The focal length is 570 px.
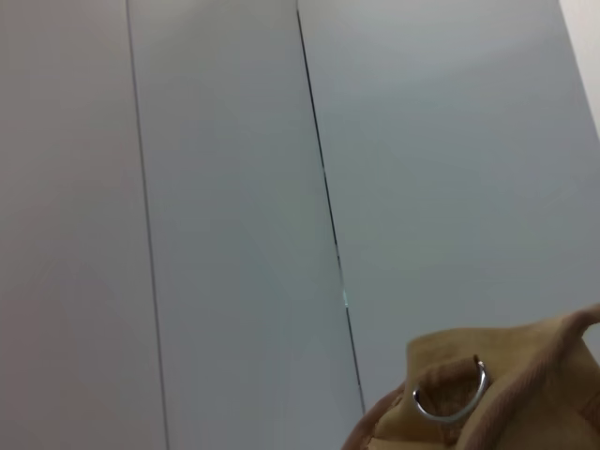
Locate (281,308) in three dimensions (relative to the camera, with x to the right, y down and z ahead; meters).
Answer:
(-0.014, 0.092, 0.645)

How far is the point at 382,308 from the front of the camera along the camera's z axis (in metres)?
0.732

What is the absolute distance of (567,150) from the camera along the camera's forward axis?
664 mm

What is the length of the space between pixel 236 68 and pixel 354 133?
0.182 meters

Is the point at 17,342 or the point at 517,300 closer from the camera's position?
the point at 17,342

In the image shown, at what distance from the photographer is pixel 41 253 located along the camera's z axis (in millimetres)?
448

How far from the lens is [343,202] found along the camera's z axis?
2.500 ft

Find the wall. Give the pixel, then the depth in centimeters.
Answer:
(188, 187), 58.1 centimeters

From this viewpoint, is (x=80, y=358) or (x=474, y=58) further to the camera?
(x=474, y=58)

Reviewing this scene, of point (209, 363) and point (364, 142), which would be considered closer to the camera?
point (209, 363)

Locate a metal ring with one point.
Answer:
(449,395)

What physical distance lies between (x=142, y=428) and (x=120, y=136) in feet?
0.853

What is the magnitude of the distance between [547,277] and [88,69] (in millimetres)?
535

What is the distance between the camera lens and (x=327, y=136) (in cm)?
77.9

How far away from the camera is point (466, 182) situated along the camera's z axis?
2.313 ft

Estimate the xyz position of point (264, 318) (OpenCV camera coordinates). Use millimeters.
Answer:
(-31, 99, 621)

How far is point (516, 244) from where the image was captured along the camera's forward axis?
67.7cm

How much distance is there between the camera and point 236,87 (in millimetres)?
675

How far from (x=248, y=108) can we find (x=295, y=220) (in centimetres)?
14.7
